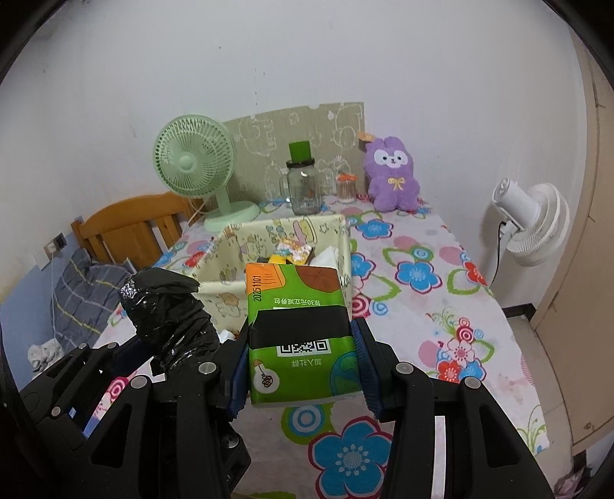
Question: Is the spot at (190, 382) or is the cartoon-print fabric storage box at (226, 265) the farther one from the camera?
Answer: The cartoon-print fabric storage box at (226, 265)

Question: Quick one: depth of the flowery bench at (430, 269) in centimeters? Round it. Spell it out.
Answer: Thirty-six centimetres

Question: What depth does the camera see the spot at (322, 250) at in centimeters? Round it. Spell it out.
Answer: Thirty-seven centimetres

Question: Who is nearer to the camera, the spot at (393, 152) or the spot at (248, 413)?
Answer: The spot at (248, 413)

Question: Quick check: how far is the cartoon-print fabric storage box at (226, 265) from the flowery bench at (430, 269) in centimeters? Round it. Spell it out.
Answer: Thirty-three centimetres

